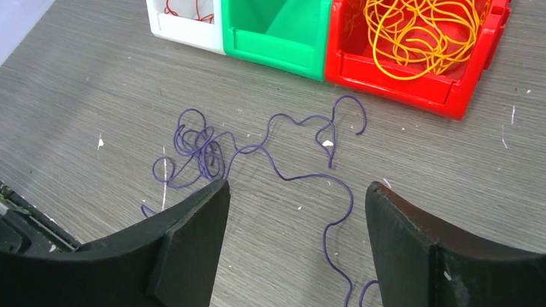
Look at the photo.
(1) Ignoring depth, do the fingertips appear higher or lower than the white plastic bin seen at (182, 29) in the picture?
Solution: Lower
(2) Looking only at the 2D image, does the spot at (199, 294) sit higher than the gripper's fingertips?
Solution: No
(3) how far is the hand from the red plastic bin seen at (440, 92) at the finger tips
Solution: Roughly 0.156m
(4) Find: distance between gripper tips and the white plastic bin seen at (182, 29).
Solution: Roughly 0.299m
